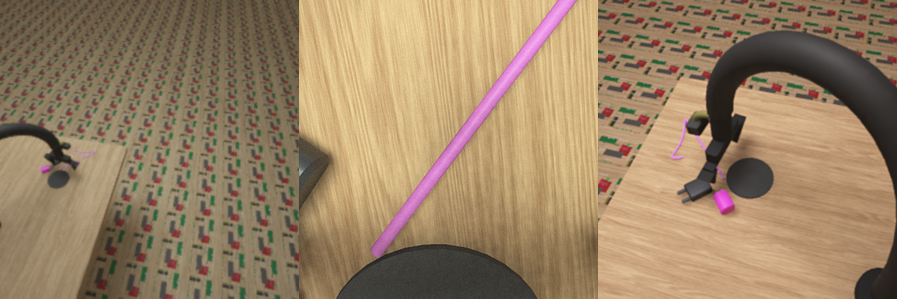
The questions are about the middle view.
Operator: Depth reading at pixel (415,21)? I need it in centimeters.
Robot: 9.9cm
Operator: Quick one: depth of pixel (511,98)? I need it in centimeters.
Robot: 10.4cm
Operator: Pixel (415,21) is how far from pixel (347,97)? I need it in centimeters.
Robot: 3.7cm
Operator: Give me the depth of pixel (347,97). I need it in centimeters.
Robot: 10.3cm
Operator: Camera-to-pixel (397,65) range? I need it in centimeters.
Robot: 10.1cm
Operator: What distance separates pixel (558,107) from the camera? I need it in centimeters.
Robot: 10.5cm
